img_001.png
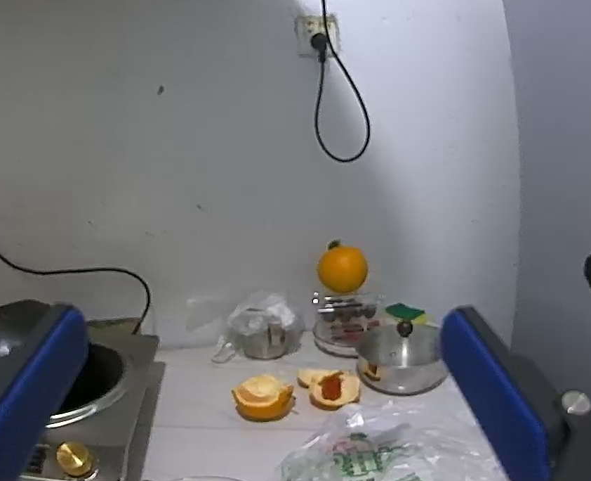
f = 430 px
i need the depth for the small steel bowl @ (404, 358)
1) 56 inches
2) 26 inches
2
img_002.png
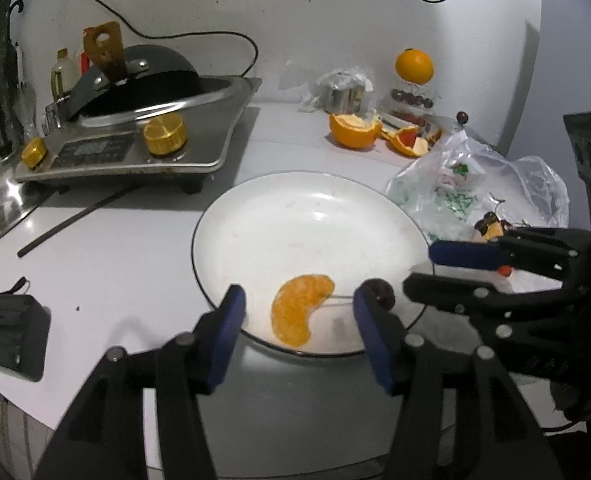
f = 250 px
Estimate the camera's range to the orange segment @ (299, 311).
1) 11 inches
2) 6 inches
2
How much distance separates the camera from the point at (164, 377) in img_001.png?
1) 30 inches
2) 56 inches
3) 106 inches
1
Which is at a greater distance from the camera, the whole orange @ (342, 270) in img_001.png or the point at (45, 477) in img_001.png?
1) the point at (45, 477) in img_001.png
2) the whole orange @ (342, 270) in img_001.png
2
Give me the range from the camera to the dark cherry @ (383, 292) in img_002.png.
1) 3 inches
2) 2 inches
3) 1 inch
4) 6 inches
4
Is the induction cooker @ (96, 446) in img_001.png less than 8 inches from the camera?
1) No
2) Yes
1
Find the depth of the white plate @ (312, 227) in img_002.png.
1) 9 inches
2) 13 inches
1
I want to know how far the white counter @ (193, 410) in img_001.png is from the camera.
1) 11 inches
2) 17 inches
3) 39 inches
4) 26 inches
4
